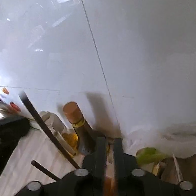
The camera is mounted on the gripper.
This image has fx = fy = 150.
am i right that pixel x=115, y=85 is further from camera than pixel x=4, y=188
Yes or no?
no

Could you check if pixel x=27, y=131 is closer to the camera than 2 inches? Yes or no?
no

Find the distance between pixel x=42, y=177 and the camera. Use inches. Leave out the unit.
17.4

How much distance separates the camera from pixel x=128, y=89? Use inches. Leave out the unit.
10.6

